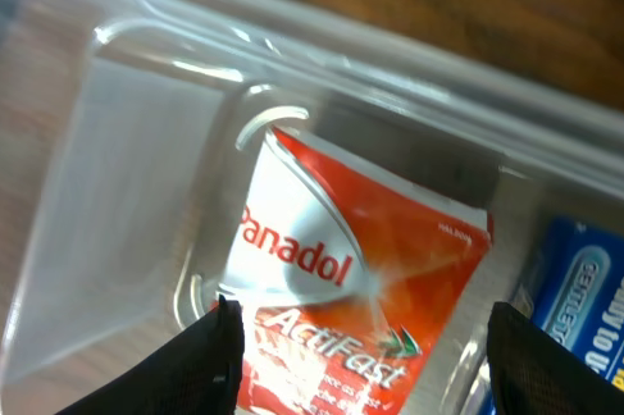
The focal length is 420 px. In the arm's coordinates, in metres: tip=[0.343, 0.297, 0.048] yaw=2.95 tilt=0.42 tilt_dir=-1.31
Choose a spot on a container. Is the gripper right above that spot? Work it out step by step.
Container: pixel (100, 146)
Going straight down, the gripper lands at: (377, 309)
Gap right in the image ≈ -0.076 m
Gap up in the image ≈ 0.044 m
Image right, in the arm's axes = (cos(yaw), sin(yaw)) = (cos(2.95), sin(2.95)) = (-0.982, 0.190)
Image up, in the arm's axes = (-sin(yaw), cos(yaw)) = (-0.190, -0.982)
Move = gap right * image right + gap up * image up = -0.076 * (-0.982, 0.190) + 0.044 * (-0.190, -0.982) = (0.066, -0.058) m
New position = tip + move = (0.343, 0.297) + (0.066, -0.058) = (0.409, 0.239) m
Length of the move = sqrt(0.066^2 + (-0.058)^2) = 0.088 m
Lined up (within 0.02 m)? 0.088 >= 0.02, so no
